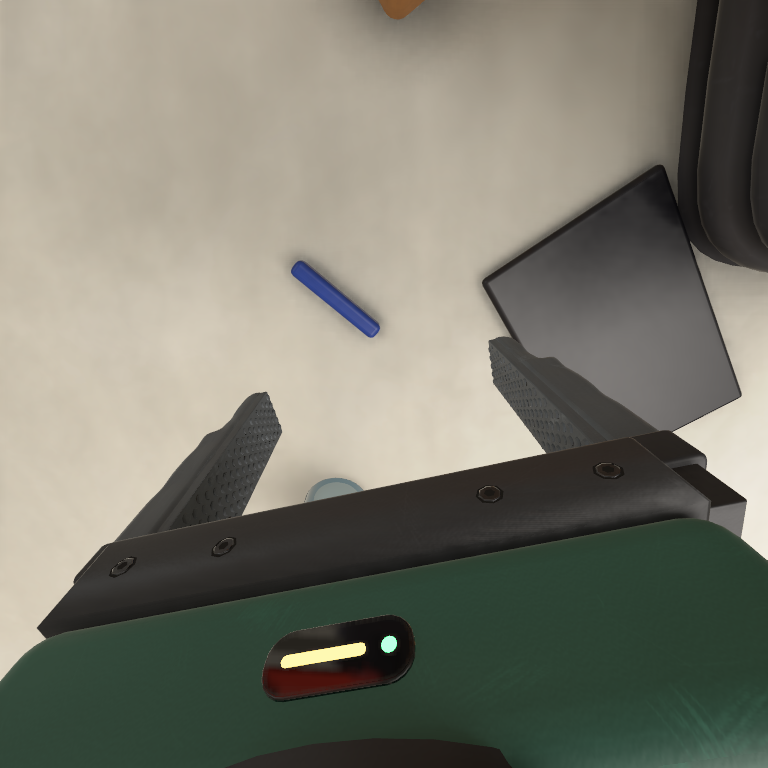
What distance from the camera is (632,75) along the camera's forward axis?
0.893ft

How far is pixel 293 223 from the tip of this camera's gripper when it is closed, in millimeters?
194

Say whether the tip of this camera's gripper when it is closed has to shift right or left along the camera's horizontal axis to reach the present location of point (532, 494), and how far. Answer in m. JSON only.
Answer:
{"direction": "right", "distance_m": 0.027}

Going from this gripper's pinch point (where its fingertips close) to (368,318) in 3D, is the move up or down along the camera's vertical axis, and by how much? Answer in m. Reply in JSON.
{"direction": "up", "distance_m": 0.059}

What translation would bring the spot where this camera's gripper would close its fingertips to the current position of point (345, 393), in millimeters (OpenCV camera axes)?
(-36, 7, 177)

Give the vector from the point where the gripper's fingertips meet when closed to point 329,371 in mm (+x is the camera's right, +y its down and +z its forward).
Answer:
(-50, -14, 168)

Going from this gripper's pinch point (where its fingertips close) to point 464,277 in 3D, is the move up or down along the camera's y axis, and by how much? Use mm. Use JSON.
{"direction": "up", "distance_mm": 95}

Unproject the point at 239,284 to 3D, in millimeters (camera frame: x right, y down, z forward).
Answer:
(-125, -86, 323)

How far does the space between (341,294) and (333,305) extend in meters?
0.01

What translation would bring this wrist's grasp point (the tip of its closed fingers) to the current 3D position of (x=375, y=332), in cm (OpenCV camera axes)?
(-0.6, -4.7, 13.9)

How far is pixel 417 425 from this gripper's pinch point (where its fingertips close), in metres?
0.20

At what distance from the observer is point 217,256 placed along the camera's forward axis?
314 mm

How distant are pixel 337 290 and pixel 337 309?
1.6 centimetres

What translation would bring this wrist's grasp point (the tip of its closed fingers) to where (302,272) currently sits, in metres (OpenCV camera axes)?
(-0.065, -0.093, 0.120)

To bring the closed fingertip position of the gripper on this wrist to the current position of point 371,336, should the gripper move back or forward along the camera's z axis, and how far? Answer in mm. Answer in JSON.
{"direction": "forward", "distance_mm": 141}

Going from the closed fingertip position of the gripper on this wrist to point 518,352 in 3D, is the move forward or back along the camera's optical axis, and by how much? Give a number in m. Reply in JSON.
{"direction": "back", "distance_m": 0.033}

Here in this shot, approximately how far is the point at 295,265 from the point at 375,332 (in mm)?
86

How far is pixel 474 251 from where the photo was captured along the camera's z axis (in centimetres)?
31.6

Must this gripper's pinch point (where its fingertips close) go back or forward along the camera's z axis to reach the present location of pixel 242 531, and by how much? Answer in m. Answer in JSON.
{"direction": "back", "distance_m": 0.113}

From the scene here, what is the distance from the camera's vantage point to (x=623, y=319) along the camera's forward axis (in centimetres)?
32.9
